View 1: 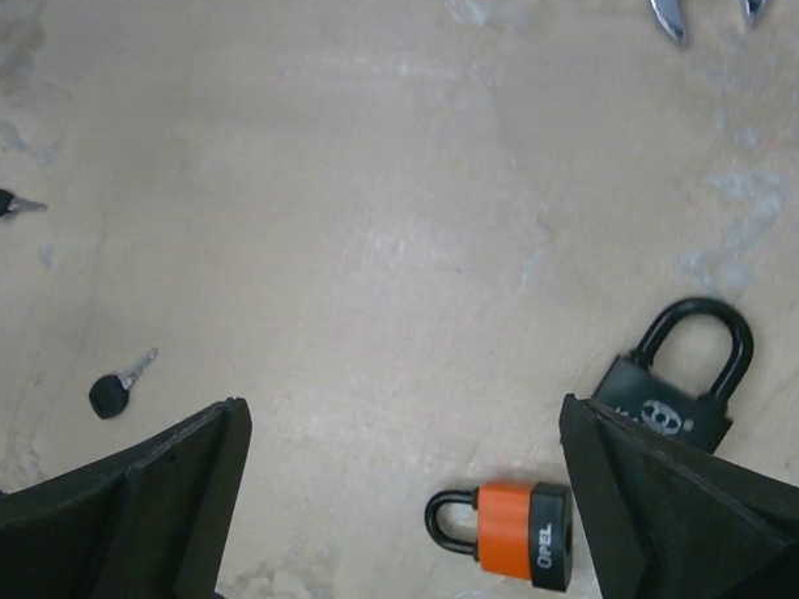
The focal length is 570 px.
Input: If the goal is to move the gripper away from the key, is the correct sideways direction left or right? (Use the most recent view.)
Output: right
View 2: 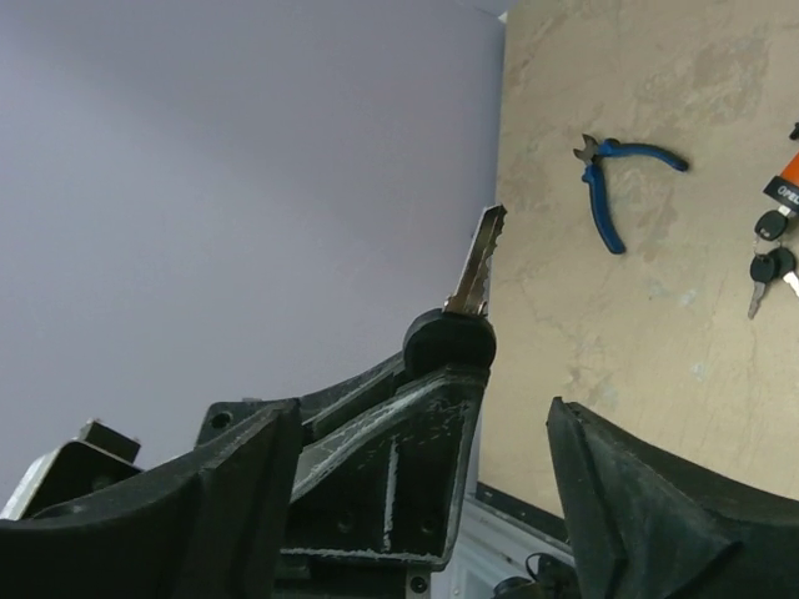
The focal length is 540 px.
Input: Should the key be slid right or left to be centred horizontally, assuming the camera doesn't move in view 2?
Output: left
